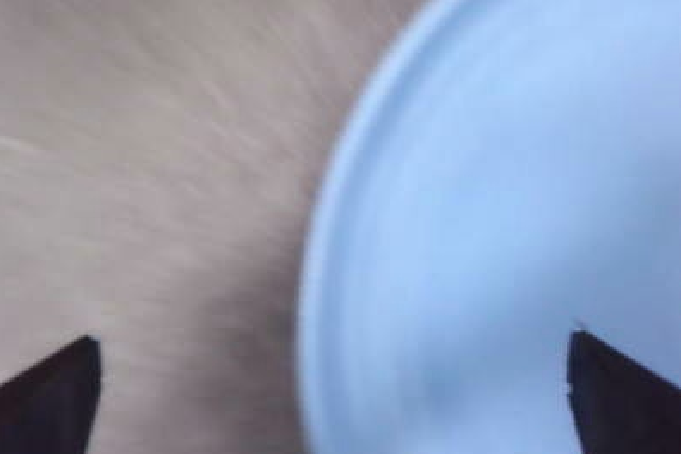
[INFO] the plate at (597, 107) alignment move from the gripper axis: 61 mm to the right and 21 mm up.
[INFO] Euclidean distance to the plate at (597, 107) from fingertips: 97 mm.
